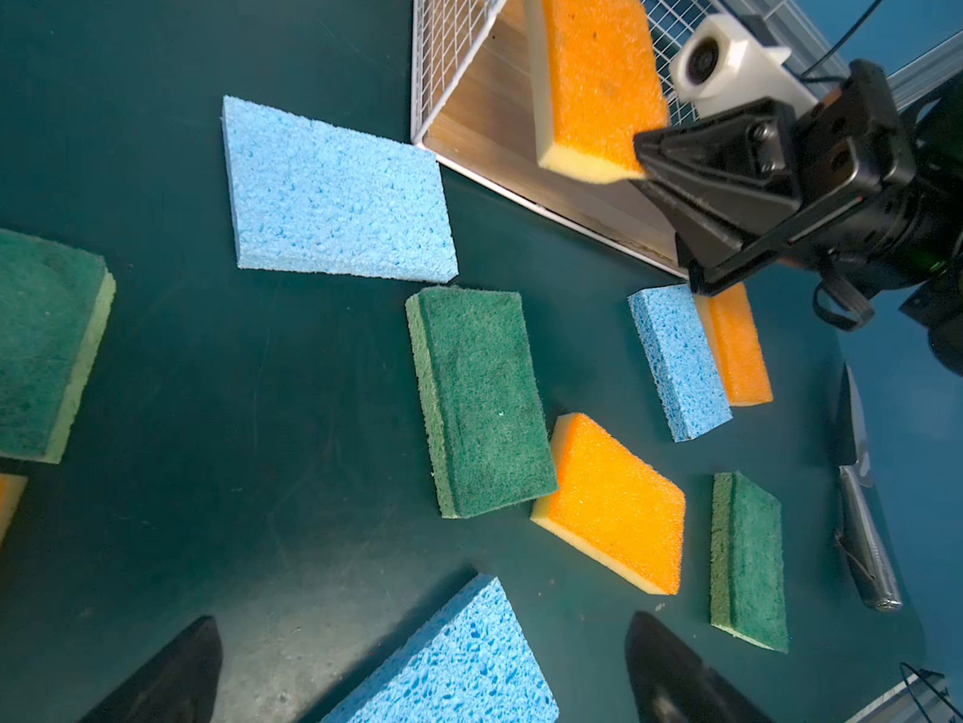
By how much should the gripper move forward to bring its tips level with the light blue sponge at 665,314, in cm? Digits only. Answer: 25.5
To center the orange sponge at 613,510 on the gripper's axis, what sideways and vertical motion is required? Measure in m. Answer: right 0.116, down 0.090
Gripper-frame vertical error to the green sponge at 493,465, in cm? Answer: down 4.2
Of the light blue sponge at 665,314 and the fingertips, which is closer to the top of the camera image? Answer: The light blue sponge at 665,314
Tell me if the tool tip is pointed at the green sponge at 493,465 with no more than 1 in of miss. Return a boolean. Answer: False
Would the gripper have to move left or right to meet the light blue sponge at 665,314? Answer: right
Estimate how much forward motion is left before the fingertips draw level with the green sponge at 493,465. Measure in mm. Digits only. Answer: 106
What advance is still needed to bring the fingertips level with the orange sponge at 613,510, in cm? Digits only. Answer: 12.6
